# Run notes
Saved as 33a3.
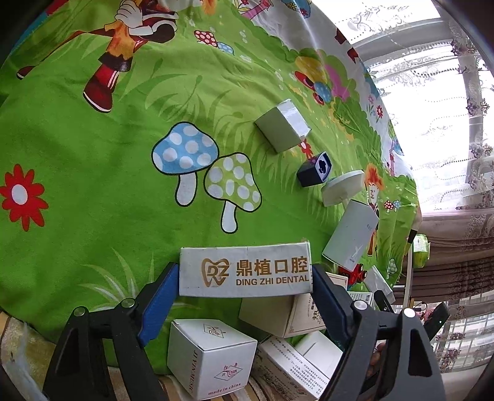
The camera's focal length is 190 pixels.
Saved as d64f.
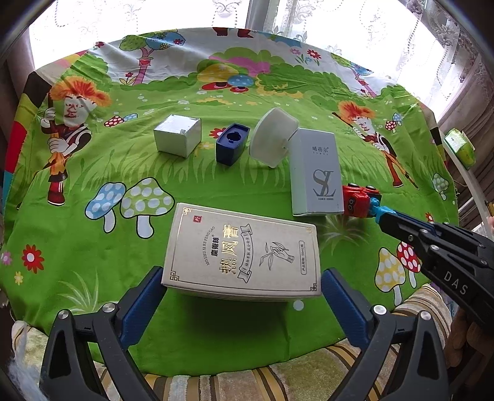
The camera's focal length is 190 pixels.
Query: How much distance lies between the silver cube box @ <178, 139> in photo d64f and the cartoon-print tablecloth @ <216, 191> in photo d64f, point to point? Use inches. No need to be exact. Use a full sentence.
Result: Going straight from the silver cube box @ <178, 139> in photo d64f to the cartoon-print tablecloth @ <216, 191> in photo d64f covers 3 inches.
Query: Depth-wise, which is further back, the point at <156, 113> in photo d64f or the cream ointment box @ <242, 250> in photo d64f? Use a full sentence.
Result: Measured from the camera, the farther of the point at <156, 113> in photo d64f and the cream ointment box @ <242, 250> in photo d64f is the point at <156, 113> in photo d64f.
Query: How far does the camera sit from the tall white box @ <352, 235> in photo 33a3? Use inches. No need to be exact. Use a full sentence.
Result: Measured from the camera, the tall white box @ <352, 235> in photo 33a3 is 8 inches away.
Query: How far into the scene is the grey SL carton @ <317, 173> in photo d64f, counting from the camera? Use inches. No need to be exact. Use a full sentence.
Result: The estimated depth of the grey SL carton @ <317, 173> in photo d64f from the camera is 6 inches.
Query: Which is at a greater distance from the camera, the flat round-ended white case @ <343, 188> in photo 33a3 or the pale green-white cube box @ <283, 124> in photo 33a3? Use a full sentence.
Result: Measured from the camera, the farther of the flat round-ended white case @ <343, 188> in photo 33a3 and the pale green-white cube box @ <283, 124> in photo 33a3 is the flat round-ended white case.
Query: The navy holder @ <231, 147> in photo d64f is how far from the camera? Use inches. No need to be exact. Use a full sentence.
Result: The image puts the navy holder @ <231, 147> in photo d64f at a depth of 8 inches.
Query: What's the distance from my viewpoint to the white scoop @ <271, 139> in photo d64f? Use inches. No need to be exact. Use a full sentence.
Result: The depth of the white scoop @ <271, 139> in photo d64f is 8 inches.
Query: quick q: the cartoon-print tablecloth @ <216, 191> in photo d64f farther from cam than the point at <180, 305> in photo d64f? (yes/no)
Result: Yes.
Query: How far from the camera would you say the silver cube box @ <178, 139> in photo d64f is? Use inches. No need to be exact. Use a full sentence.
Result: Judging by eye, the silver cube box @ <178, 139> in photo d64f is 8 inches from the camera.
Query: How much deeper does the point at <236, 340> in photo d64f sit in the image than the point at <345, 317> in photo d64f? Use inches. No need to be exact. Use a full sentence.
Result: The distance from the camera to the point at <236, 340> in photo d64f exceeds that to the point at <345, 317> in photo d64f by 2 inches.
